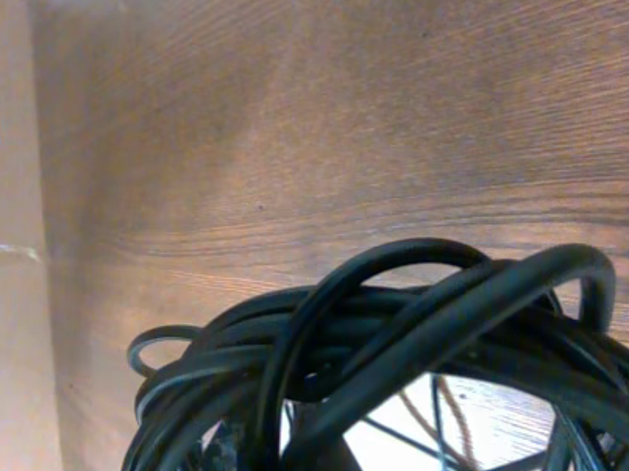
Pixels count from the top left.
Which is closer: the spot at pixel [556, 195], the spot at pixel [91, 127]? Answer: spot at pixel [556, 195]
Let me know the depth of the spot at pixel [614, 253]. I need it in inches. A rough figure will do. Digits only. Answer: 8
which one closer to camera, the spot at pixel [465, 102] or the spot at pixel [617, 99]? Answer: spot at pixel [617, 99]
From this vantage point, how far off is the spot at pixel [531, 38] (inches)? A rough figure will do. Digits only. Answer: 8
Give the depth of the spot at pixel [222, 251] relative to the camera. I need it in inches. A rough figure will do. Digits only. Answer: 16
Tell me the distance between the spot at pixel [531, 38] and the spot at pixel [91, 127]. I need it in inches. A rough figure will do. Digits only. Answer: 21
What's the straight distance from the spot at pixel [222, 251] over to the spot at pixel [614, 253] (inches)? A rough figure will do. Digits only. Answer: 11
